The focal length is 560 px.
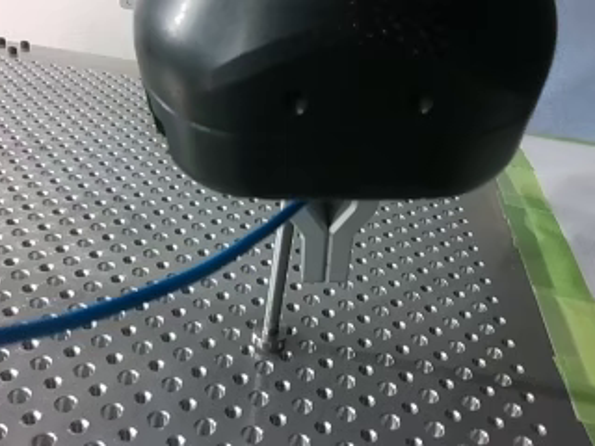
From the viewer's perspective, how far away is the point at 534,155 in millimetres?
600

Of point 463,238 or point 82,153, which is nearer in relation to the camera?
point 463,238

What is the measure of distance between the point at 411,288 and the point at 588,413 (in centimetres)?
11.3

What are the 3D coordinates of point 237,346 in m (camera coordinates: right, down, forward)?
(-0.030, 0.062, 0.280)

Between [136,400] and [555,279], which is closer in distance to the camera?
[136,400]

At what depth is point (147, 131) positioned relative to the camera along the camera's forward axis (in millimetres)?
503

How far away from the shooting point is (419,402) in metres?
0.266

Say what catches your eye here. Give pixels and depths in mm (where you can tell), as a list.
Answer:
- thin post [277,279]: 266 mm
- cable [114,301]

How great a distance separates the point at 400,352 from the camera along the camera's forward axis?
300 millimetres

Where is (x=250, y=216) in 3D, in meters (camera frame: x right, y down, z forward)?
(-0.033, -0.005, 0.395)

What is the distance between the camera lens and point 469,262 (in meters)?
0.384

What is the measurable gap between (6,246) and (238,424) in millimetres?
184

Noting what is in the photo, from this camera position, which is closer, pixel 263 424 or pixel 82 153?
pixel 263 424

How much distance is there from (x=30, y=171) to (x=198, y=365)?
0.755 feet

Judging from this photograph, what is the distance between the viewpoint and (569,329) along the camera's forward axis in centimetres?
33.4

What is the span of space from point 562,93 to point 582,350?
53.8 cm

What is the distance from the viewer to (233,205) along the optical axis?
1.333 ft

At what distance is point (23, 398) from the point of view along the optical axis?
239 mm
